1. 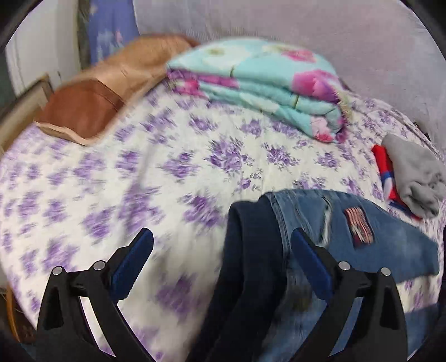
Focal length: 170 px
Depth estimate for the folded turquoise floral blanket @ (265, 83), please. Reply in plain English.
About 29.8 cm from the camera.
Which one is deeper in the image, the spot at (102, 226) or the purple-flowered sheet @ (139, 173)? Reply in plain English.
The purple-flowered sheet @ (139, 173) lies farther out.
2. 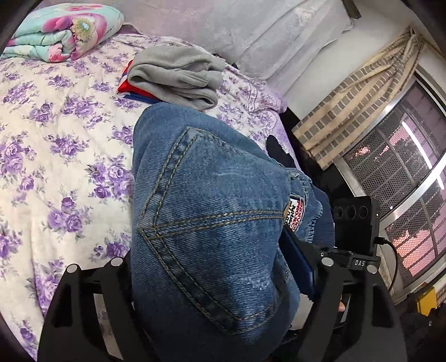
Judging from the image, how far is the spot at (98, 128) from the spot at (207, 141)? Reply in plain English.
It's about 22.7 cm.
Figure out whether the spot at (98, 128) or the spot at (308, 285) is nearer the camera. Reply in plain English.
The spot at (308, 285), by the look of it.
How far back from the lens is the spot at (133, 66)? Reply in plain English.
Approximately 25.4 cm.
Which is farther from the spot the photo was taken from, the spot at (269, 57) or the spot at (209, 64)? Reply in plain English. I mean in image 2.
the spot at (269, 57)
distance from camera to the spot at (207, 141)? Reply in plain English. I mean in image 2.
Depth: 8.8 cm.
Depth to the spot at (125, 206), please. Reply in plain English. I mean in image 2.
The depth is 17.8 cm.
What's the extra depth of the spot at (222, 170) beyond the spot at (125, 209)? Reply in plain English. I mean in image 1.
Looks like 5.0 cm.
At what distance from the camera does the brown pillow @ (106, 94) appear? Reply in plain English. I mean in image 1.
About 26.1 cm.
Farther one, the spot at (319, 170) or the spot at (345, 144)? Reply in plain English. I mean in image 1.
The spot at (345, 144).
